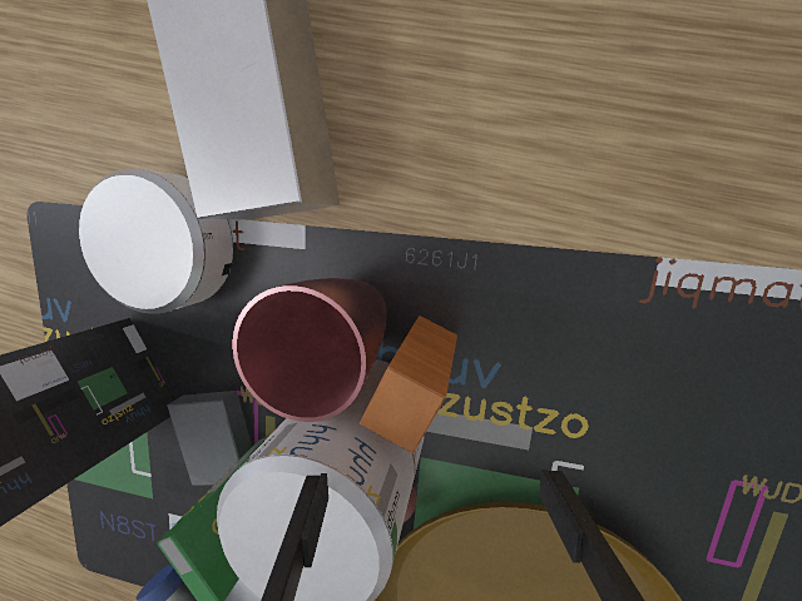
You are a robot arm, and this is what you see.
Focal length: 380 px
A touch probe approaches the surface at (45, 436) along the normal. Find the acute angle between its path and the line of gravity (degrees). About 90°
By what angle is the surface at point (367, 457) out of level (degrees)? About 90°
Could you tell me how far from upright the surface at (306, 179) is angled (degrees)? About 0°
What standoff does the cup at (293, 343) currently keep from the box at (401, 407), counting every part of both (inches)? About 0.2 inches
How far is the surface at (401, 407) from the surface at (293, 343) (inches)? About 3.2 inches
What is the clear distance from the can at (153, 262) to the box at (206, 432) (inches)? About 2.6 inches
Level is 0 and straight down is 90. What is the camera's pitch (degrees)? About 73°
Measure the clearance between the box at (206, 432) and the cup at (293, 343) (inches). About 3.4 inches
